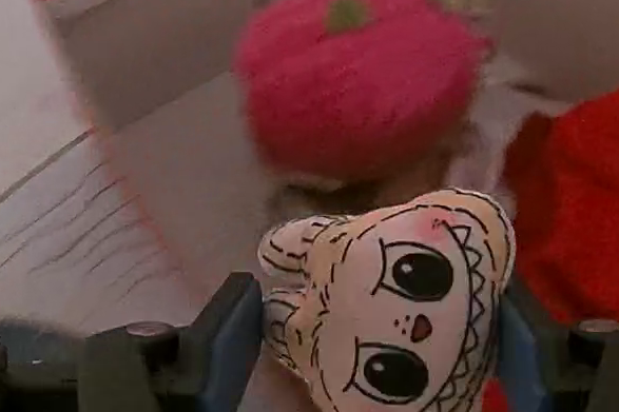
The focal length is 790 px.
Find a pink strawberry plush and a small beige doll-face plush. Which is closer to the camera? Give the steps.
Pink strawberry plush: at (360, 69), depth: about 25.9 cm
Small beige doll-face plush: at (383, 311), depth: about 12.7 cm
Comparison: 12.7 < 25.9
Answer: small beige doll-face plush
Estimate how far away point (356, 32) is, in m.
0.259
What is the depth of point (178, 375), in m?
0.097
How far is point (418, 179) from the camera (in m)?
0.299
